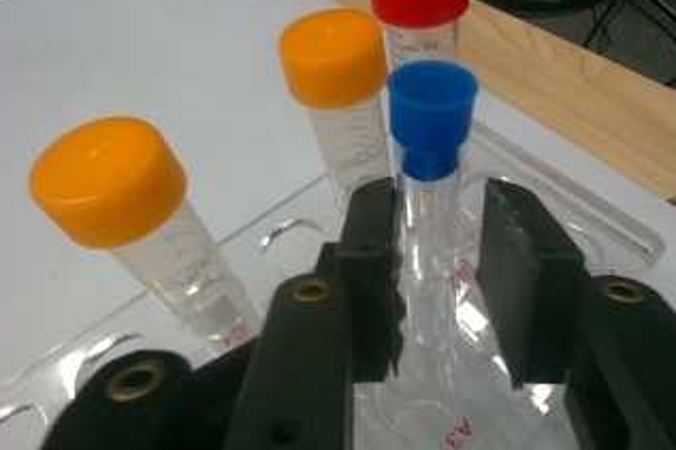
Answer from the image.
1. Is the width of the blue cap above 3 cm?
No
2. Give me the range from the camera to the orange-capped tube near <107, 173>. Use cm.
7.0
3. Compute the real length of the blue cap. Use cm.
1.9
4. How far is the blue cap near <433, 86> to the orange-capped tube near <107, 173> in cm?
5.1
